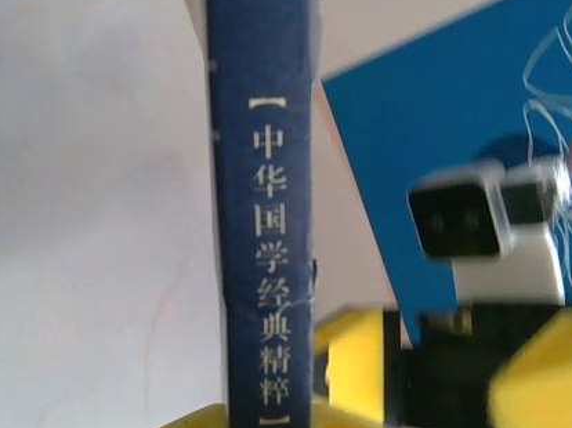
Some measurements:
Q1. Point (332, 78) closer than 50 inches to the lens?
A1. yep

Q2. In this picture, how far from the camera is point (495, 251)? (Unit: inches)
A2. approximately 9.9 inches

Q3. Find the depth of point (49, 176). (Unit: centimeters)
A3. approximately 43.0 centimeters

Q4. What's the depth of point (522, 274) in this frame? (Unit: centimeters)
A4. approximately 25.2 centimeters

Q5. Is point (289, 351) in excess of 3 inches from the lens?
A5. nope

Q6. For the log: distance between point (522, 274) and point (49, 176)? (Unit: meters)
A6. approximately 0.353 meters

